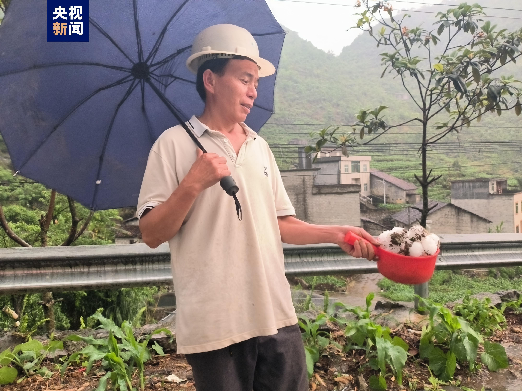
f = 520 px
80 cm: is the red plastic bowl @ (x=401, y=264) farther than that from the camera? True or false?
Answer:
true
300 cm: is the white polo shirt farther than that from the camera? True or false?
Answer:
false
80 cm: is the white hard hat farther than that from the camera? True or false?
Answer:
true
330 cm: is the spot at pixel (x=147, y=130) farther than that from the camera? True or false?
Answer:
false
200 cm: is the pile of hailstones in bowl @ (x=410, y=241) farther than that from the camera? True or false?
Answer:
false
100 cm: is the short sleeve @ (x=156, y=183) farther than that from the camera? True or false?
Answer:
true
What's the depth of the umbrella rib @ (x=108, y=134) in this frame?
Answer:
179 cm.
Checking: how far is the spot at pixel (x=142, y=268) from my camera right now?
Answer:
The depth is 237 cm.
